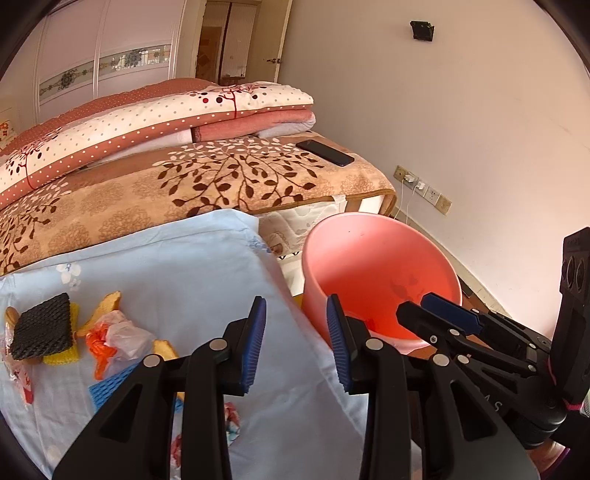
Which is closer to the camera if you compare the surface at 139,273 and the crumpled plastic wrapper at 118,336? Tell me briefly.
That would be the crumpled plastic wrapper at 118,336.
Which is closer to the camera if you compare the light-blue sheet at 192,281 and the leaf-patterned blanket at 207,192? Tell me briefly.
That would be the light-blue sheet.
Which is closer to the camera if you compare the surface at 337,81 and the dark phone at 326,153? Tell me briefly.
That would be the dark phone at 326,153.
